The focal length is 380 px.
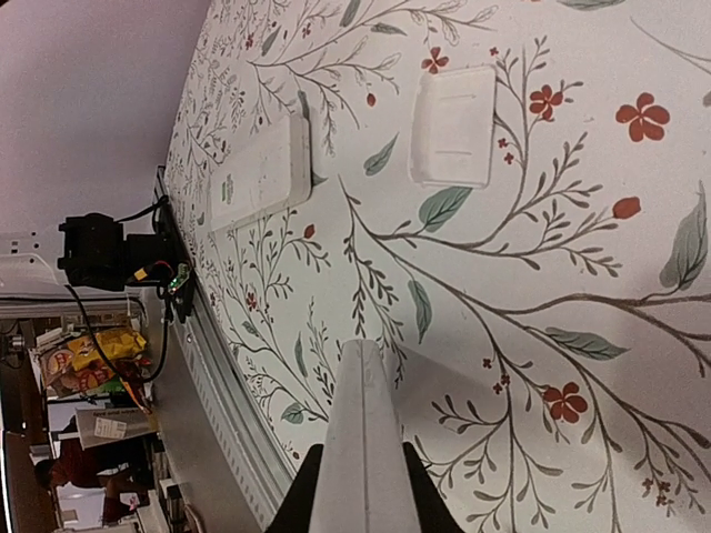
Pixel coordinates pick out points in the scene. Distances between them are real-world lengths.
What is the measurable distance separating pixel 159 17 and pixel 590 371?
64.5cm

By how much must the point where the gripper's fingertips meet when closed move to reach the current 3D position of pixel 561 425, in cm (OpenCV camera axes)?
(6.9, 0.3, 1.6)

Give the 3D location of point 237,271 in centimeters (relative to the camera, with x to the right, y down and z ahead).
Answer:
(-10.0, 0.6, 30.5)

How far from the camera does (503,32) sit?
0.400 ft

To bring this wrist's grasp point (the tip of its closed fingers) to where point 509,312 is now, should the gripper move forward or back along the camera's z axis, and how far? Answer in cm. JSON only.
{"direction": "forward", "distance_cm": 3.4}

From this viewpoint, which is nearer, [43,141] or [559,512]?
[559,512]

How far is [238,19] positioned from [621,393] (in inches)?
17.24

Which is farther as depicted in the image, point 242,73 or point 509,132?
point 242,73

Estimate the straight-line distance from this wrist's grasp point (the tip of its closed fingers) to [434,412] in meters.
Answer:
0.068

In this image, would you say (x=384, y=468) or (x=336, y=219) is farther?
(x=336, y=219)

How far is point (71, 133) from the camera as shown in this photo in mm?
464

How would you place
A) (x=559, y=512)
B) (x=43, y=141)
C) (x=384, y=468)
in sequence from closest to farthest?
(x=384, y=468) → (x=559, y=512) → (x=43, y=141)

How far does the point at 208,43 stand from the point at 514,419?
514 millimetres

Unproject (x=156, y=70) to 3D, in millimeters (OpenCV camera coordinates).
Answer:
(-314, -303, 482)

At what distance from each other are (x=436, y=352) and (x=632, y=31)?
0.143 metres

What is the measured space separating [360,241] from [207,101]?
12.62 inches

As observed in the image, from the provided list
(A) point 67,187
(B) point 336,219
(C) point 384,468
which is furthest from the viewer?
(A) point 67,187

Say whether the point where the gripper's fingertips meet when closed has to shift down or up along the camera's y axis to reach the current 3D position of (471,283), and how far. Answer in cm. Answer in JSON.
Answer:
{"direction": "up", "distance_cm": 4.5}

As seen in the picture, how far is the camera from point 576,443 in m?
0.105

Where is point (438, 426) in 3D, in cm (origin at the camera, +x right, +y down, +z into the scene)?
(3.5, 7.0, 15.1)

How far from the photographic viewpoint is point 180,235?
45.4 centimetres

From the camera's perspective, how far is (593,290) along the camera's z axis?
104 mm

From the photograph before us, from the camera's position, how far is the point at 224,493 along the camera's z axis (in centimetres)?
36.8

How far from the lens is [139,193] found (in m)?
0.599

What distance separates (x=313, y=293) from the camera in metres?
0.220

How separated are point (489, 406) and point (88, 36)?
0.652 metres

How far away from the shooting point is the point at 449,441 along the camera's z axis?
14.6 centimetres
